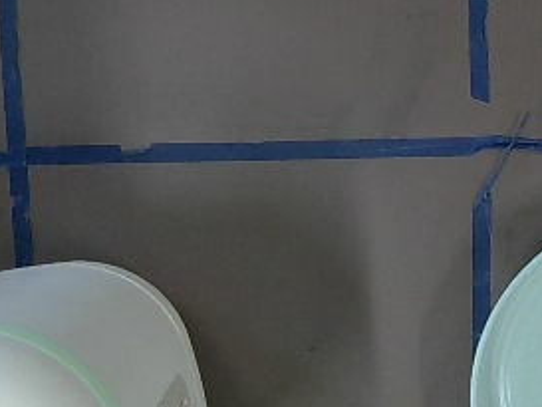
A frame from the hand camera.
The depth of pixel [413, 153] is 483 mm.
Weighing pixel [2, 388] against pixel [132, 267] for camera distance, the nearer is pixel [2, 388].
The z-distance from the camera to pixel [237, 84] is 491 mm.
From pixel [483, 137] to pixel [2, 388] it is 262 mm.
